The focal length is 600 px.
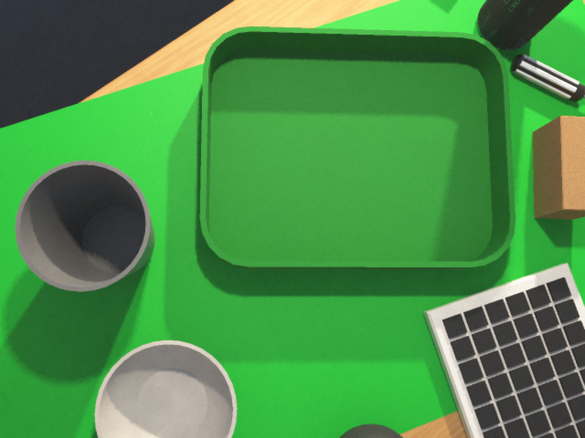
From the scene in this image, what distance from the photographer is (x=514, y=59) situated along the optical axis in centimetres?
53.1

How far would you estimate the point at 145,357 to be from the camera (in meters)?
0.466

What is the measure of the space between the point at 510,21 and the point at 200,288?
339mm

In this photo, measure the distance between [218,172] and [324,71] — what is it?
12.9 cm

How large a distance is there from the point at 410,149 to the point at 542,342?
0.195m

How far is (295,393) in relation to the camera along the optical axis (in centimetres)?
48.9

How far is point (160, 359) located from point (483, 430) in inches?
10.47

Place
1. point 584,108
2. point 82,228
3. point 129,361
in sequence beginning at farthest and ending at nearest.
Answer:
1. point 584,108
2. point 82,228
3. point 129,361

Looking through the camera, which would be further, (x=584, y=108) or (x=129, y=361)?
(x=584, y=108)

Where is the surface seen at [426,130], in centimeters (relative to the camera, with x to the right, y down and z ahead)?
(11.8, -7.7, 52.3)

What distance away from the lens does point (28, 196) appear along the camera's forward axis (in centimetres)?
39.5

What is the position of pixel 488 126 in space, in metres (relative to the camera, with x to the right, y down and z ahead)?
(0.173, -0.082, 0.526)

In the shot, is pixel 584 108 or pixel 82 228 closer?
pixel 82 228

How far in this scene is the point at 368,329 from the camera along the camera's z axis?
0.500 metres

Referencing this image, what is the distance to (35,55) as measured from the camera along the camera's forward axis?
989mm

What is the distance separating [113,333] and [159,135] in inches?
6.69

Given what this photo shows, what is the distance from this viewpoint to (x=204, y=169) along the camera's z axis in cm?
46.9

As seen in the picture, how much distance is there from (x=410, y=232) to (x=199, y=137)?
7.82 inches

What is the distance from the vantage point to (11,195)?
494 mm

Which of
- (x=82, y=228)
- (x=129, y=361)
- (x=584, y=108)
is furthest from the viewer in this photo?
(x=584, y=108)

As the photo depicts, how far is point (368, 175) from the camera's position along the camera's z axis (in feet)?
1.686

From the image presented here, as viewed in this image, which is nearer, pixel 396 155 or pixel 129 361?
pixel 129 361

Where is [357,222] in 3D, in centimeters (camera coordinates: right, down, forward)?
(5.6, 0.3, 50.8)
